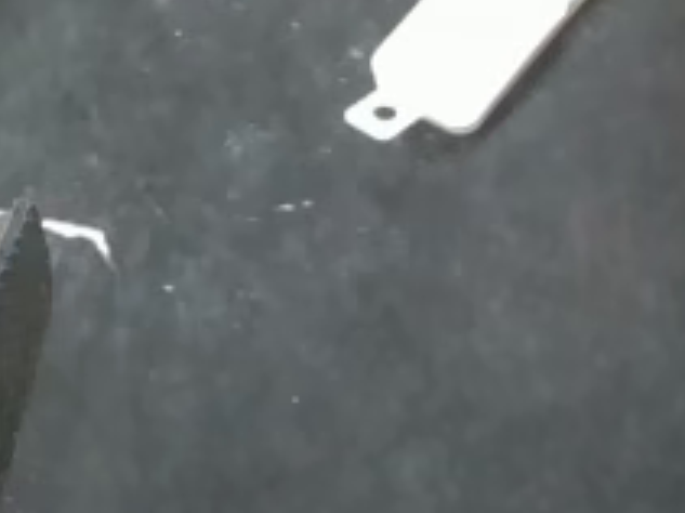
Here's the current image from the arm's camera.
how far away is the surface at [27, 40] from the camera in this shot ~0.364m
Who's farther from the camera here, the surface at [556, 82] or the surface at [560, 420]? the surface at [556, 82]
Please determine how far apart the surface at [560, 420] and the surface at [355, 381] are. ~0.054m
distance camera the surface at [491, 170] ~0.299m
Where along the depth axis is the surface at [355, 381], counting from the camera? ~0.279m
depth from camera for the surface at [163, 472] ~0.279m
